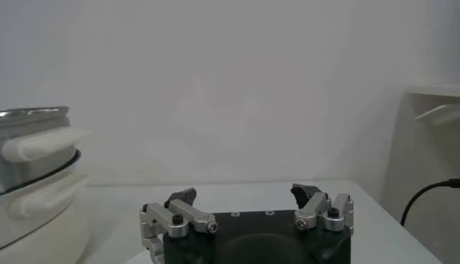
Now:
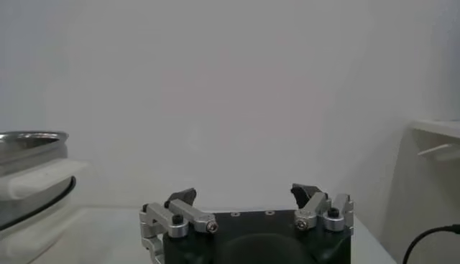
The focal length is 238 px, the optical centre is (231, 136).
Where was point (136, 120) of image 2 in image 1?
[135, 97]
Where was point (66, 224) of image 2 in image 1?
[75, 188]
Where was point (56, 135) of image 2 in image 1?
[57, 110]
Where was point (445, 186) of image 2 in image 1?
[441, 147]
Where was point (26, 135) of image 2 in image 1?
[29, 112]
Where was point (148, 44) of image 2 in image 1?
[142, 18]
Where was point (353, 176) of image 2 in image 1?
[352, 144]
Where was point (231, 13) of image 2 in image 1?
out of view
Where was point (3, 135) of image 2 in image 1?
[5, 113]
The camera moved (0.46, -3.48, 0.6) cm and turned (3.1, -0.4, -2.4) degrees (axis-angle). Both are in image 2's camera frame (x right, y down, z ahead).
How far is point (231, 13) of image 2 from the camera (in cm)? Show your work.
In image 1: out of view, so can't triangulate
Estimated depth ≈ 50.9 cm
